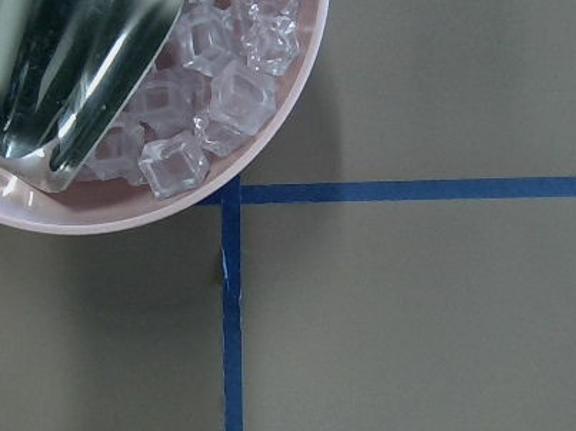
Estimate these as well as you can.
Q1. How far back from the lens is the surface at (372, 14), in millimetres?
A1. ~346 mm.

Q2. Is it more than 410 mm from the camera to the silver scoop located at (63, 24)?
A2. No.

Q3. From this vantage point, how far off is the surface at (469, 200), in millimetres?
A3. ~341 mm.

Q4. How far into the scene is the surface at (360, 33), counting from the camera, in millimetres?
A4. ~346 mm.

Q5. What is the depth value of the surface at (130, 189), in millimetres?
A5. ~305 mm.

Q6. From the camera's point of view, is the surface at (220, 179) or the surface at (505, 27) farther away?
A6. The surface at (505, 27).

